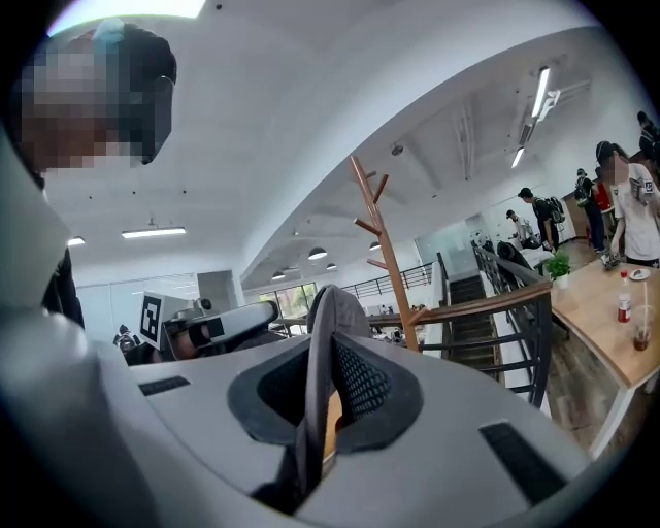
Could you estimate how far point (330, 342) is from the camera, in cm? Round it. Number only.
10
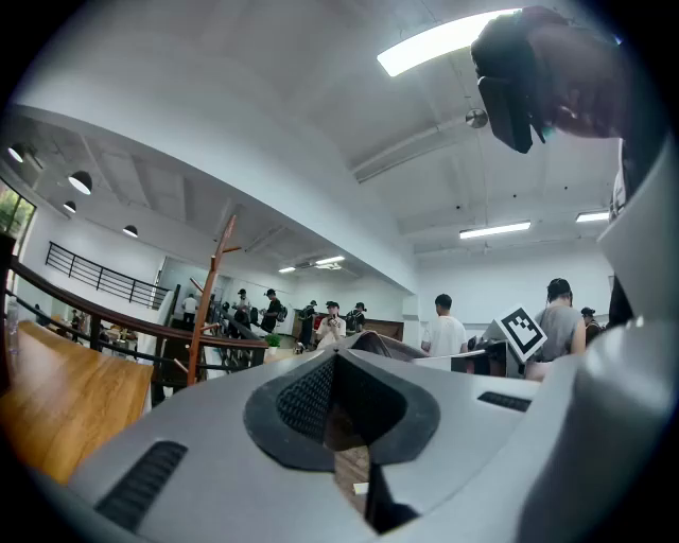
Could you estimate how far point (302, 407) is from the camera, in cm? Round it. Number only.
7
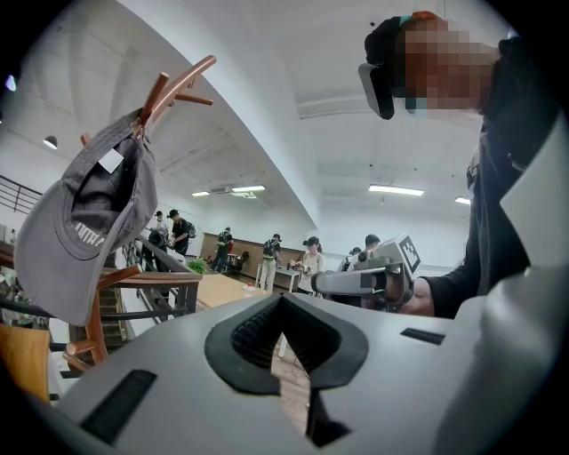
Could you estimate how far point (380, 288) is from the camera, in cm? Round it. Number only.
17
